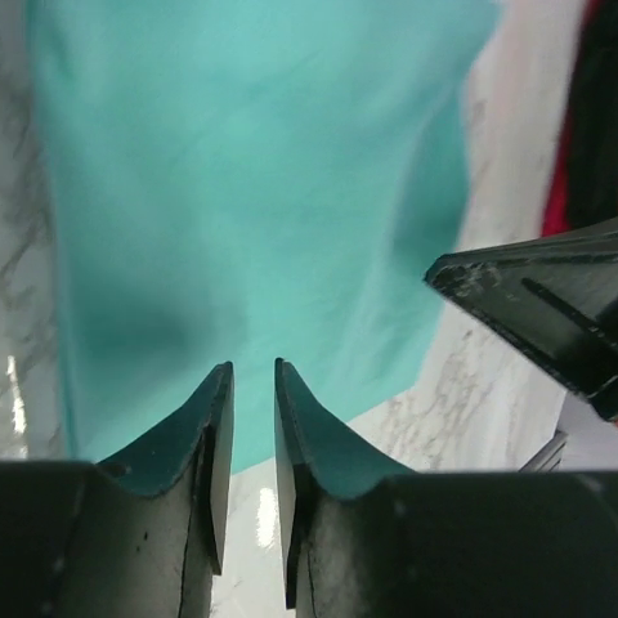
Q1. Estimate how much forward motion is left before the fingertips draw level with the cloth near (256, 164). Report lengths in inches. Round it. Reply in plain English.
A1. 3 inches more.

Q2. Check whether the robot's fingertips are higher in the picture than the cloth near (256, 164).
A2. No.

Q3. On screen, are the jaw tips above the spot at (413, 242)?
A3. No.

